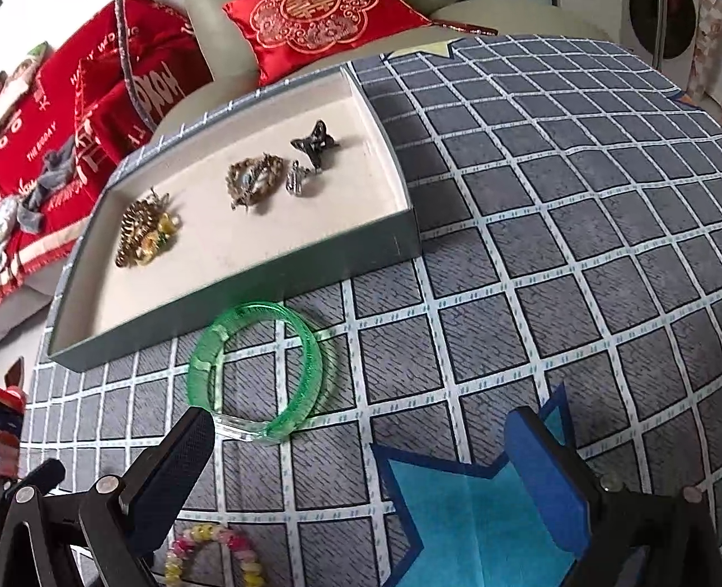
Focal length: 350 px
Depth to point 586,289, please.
14.3 cm.
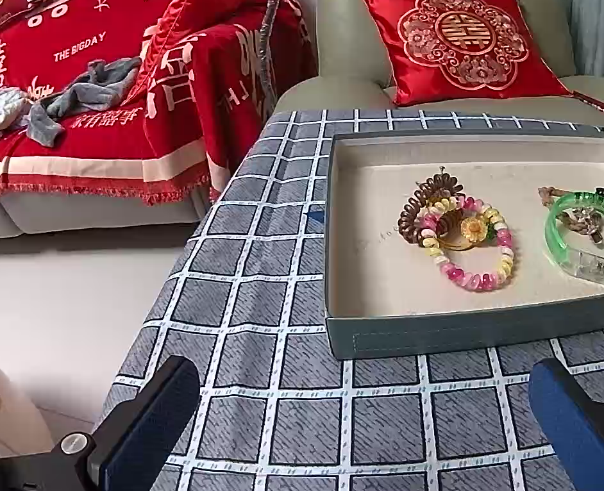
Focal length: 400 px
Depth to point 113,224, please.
110.4 cm.
